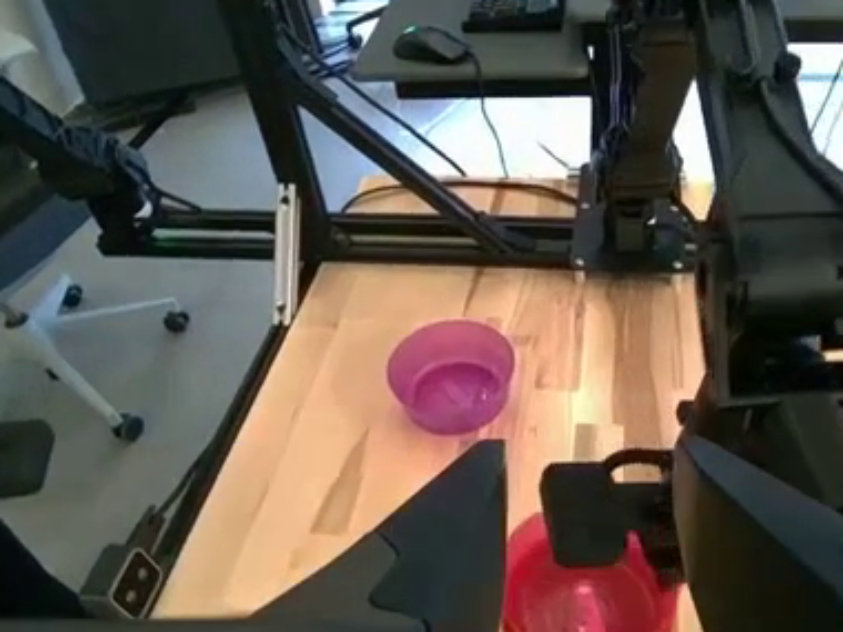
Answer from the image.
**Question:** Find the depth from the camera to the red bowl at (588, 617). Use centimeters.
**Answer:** 49.8 cm.

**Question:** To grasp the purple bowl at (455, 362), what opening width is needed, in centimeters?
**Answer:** 11.8 cm.

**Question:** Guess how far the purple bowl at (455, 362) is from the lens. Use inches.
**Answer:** 28.6 in.

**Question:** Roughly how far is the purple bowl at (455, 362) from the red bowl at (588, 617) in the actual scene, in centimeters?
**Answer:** 30.9 cm.

